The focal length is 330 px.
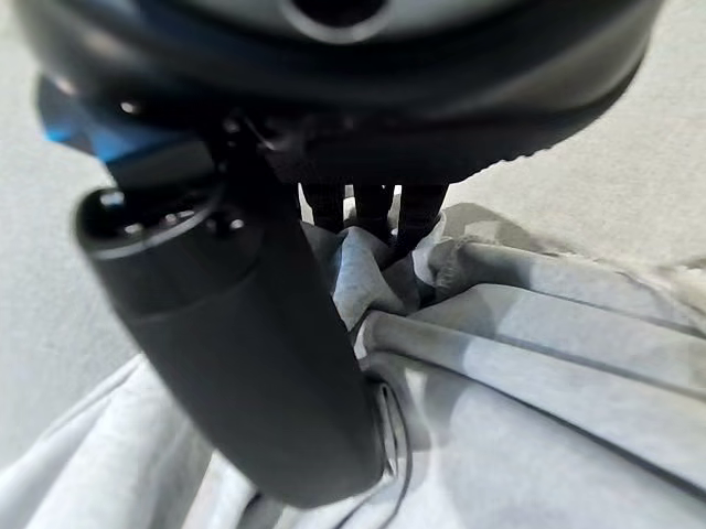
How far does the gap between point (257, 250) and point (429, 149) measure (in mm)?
37

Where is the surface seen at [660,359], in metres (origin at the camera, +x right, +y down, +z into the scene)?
(0.096, 0.026, 0.103)

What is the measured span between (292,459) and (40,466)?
94 millimetres

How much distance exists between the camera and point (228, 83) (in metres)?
0.048

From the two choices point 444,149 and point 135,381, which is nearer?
point 444,149

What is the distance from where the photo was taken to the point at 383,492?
10.2cm

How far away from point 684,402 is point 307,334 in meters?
0.110

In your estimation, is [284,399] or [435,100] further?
[284,399]

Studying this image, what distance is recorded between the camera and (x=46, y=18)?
0.042 meters

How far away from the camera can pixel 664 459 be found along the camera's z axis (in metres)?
0.087

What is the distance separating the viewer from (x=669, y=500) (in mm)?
86

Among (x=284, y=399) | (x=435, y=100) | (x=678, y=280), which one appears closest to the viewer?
(x=435, y=100)

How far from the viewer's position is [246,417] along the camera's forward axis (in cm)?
7.5

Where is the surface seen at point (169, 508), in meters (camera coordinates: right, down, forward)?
(-0.060, 0.076, 0.108)

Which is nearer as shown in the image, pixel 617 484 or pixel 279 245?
pixel 279 245

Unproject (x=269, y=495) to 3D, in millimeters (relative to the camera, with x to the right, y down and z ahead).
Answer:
(-23, 61, 92)

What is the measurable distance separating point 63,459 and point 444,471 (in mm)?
125

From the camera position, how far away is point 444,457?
0.102 m

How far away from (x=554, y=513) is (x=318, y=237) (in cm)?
11.0

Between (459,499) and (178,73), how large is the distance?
0.124m

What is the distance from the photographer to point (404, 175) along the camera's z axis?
72mm

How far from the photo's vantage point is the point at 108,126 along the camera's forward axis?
1.99 inches

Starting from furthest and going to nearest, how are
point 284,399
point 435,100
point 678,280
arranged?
point 678,280 > point 284,399 > point 435,100
